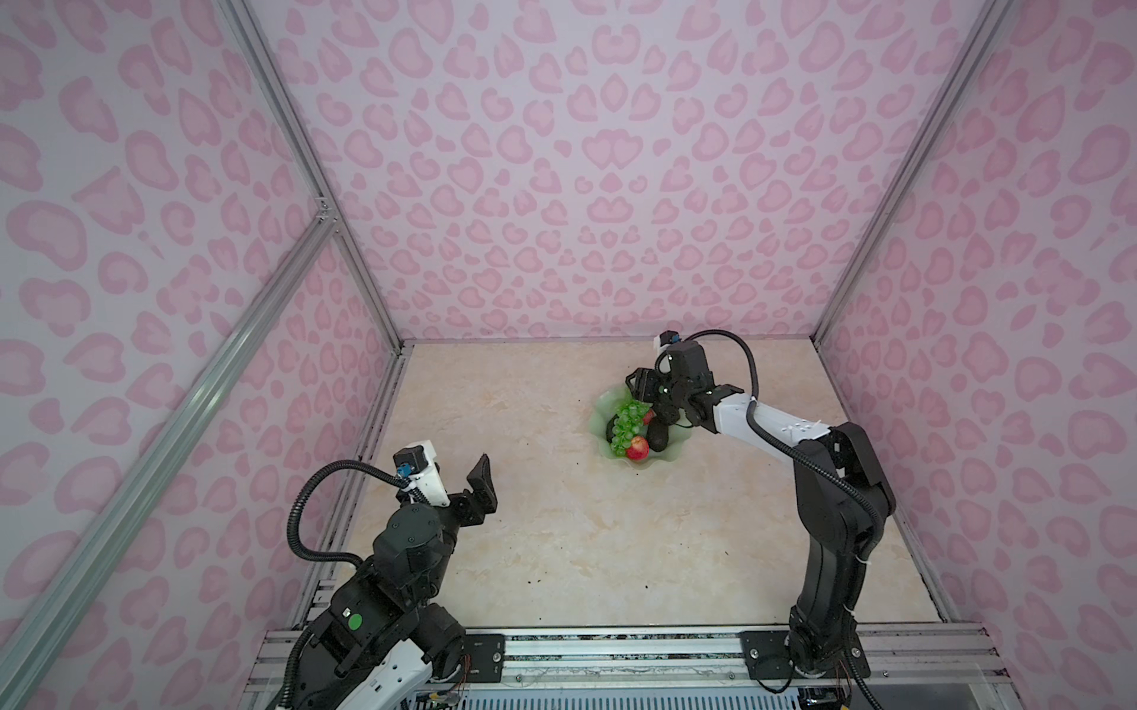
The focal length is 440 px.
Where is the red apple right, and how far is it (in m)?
(639, 449), 0.961 m
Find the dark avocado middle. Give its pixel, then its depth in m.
(657, 435), 0.968 m
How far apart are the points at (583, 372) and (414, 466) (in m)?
0.659
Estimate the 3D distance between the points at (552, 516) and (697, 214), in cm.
73.0
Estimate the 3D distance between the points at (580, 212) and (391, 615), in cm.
83.2
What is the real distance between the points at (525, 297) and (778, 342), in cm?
70.3
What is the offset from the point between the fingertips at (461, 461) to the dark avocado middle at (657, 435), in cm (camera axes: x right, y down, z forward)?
35.3, -0.6, 27.2
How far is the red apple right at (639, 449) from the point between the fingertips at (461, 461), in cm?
41.0
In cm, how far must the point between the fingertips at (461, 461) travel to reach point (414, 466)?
14.2
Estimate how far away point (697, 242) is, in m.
1.045
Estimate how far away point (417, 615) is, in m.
0.513
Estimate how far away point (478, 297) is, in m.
1.157
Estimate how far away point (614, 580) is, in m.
0.834
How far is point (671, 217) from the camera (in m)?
0.996
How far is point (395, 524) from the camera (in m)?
0.491
